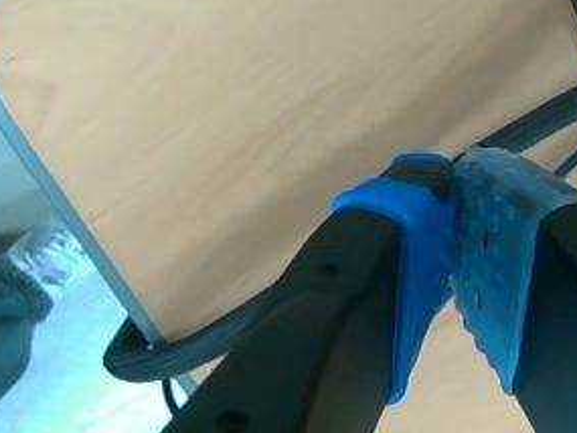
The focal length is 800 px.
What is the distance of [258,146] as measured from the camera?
34.9cm

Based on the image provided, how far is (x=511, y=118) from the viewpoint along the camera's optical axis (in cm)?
35.0

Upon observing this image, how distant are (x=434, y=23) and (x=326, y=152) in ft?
0.241

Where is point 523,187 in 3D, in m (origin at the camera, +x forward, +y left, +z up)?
(0.109, -0.033, 0.004)

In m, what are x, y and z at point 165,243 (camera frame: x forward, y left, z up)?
(0.363, 0.053, -0.011)

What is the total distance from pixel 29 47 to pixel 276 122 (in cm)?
10.5

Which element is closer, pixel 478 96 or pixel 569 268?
pixel 569 268

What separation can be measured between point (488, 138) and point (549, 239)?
0.233 m

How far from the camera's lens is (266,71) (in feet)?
1.113

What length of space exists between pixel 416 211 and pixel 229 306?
0.271m

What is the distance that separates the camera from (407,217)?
4.19 inches

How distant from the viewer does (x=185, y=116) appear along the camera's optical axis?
1.129 ft

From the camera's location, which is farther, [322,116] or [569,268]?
[322,116]

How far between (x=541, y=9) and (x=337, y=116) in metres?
0.102

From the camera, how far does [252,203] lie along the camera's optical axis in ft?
1.174

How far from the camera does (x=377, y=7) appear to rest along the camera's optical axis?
332mm

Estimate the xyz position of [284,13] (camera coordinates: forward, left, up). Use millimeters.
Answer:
(331, 1, 86)

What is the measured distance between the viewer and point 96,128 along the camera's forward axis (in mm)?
346

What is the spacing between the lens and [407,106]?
0.346 meters

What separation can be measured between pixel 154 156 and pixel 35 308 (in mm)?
735
